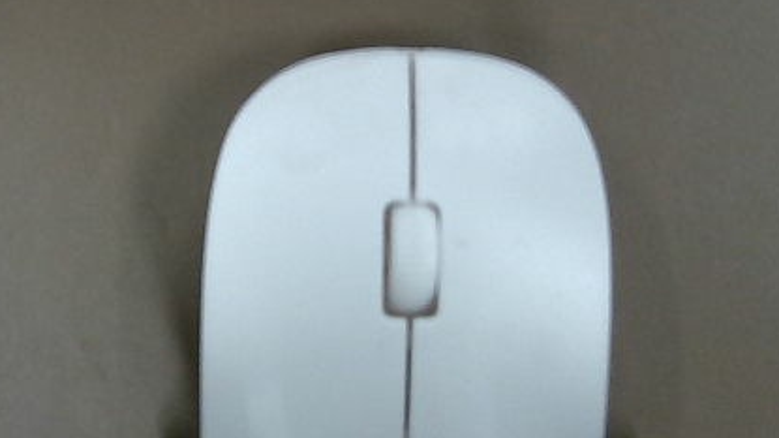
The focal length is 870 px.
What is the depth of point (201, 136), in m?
0.134
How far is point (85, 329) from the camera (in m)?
0.143
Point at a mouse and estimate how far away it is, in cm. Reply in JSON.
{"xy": [408, 247], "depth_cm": 11.8}
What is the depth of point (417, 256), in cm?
11.8
